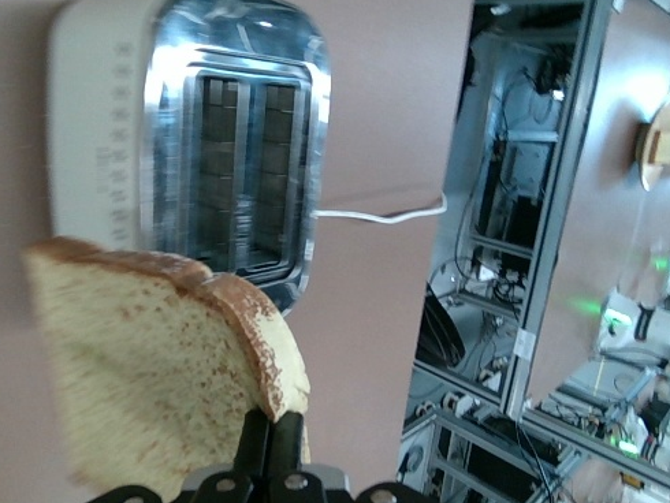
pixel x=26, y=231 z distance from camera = 434 millimeters
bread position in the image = x=162, y=369
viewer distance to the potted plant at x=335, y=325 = Not visible
